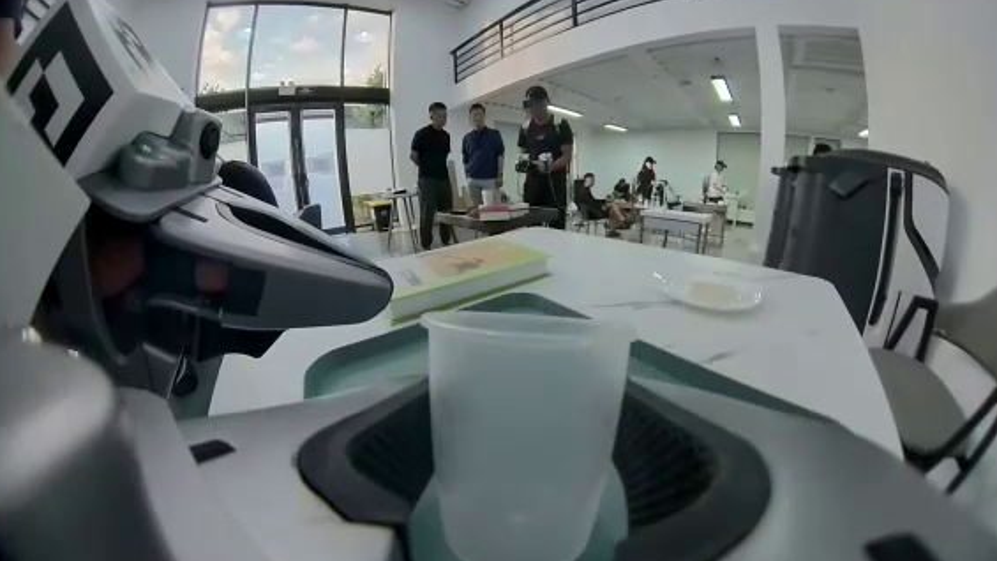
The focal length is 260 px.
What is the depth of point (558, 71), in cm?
328.4
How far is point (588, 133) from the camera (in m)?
6.079
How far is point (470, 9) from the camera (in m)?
4.309
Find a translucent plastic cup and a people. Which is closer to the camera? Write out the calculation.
Translucent plastic cup: at (524, 394), depth ≈ 5.9 cm
People: at (544, 140), depth ≈ 199.0 cm
Depths: 5.9 < 199.0
Closer to the camera: translucent plastic cup
